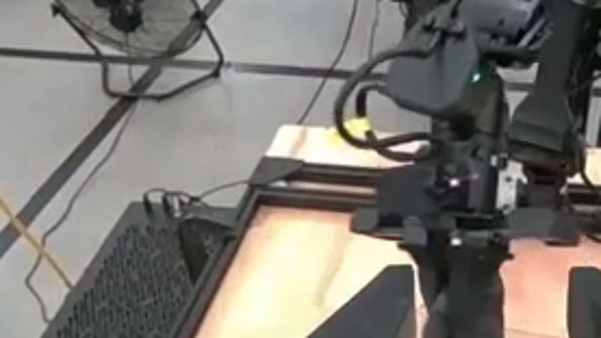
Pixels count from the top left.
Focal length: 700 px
### Estimate depth: point (35, 321). Give it in metres.
About 2.03 metres.

### Estimate depth: point (304, 35). Give it in metres.
About 3.19 metres.

### Estimate depth: point (482, 83). Give it in metres.
About 0.48 metres.

### Estimate depth: point (55, 18). Give it in metres.
About 3.53 metres.

### Estimate depth: point (137, 46). Give it in metres.
About 2.83 metres.

### Estimate depth: point (170, 265). Give it in metres.
About 1.27 metres.

### What is the depth value of point (11, 89) in metres?
3.04 metres, roughly.

### If you measured straight from point (304, 35) to point (170, 265) with a ruler, what would you get in metres?
~2.07 metres

